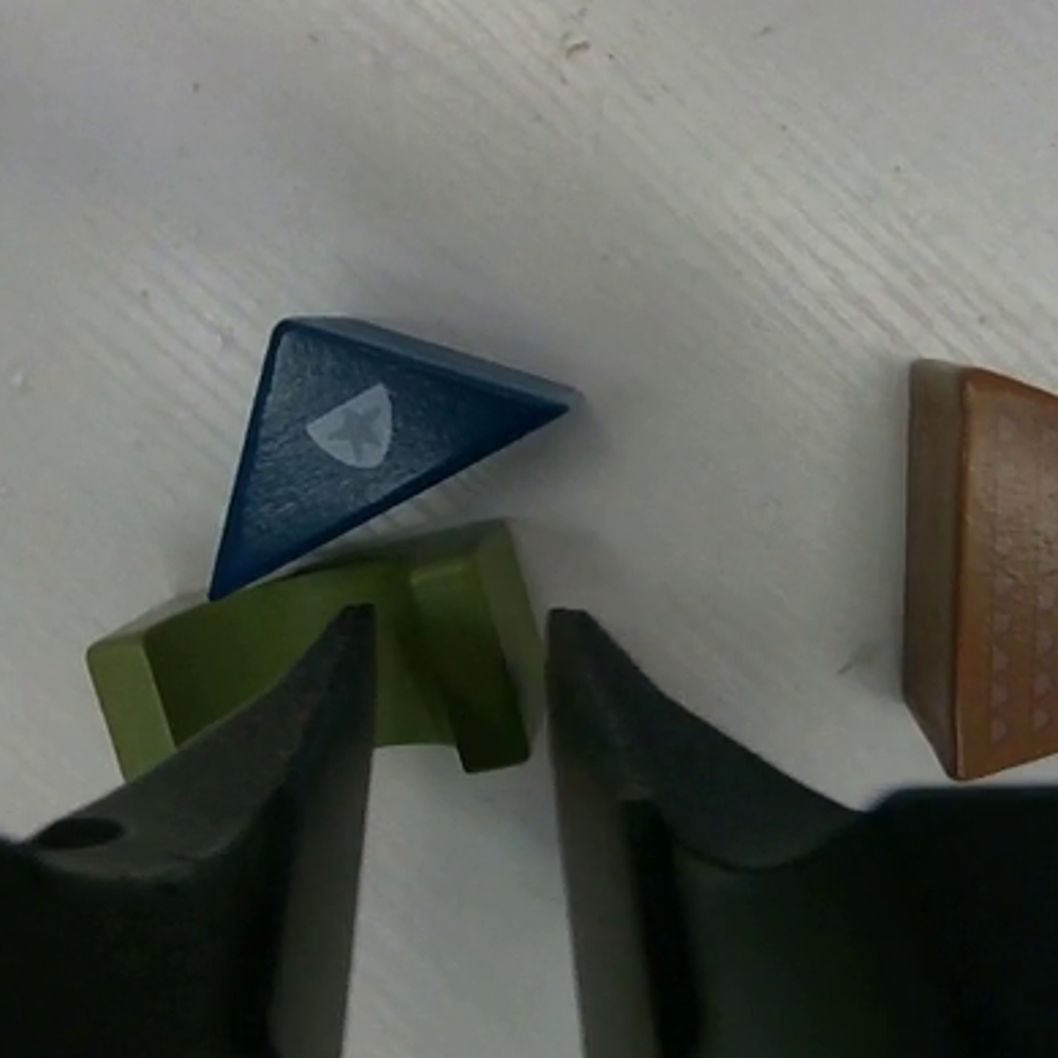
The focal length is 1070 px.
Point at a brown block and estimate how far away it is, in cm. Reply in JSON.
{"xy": [1040, 496], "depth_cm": 12.5}
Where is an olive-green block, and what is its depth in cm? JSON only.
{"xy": [461, 640], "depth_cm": 14.1}
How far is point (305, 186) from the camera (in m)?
0.166
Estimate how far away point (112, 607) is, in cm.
18.1
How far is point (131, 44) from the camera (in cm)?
16.8
